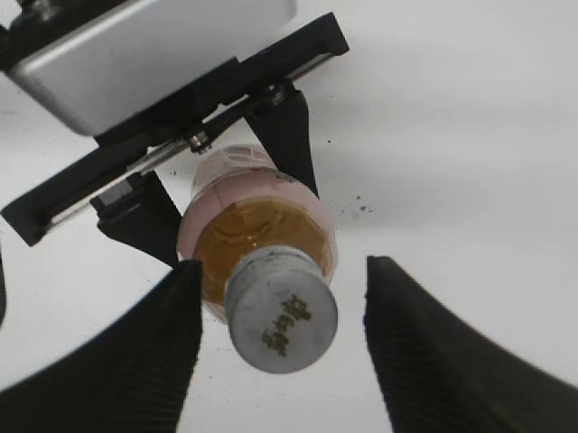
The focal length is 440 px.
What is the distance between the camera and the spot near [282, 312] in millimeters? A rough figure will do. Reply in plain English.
Approximately 106 mm.
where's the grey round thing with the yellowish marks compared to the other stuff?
it's at the open end of the pale pink cup-like thing.
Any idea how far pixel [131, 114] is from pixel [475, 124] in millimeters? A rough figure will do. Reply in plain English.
I get 301 mm.
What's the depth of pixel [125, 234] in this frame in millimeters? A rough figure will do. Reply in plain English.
176 mm, roughly.
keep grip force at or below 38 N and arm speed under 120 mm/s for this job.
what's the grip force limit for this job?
38 N
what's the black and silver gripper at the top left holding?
a pale pink cup-like thing, orange-brown inside
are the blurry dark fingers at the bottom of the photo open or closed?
open
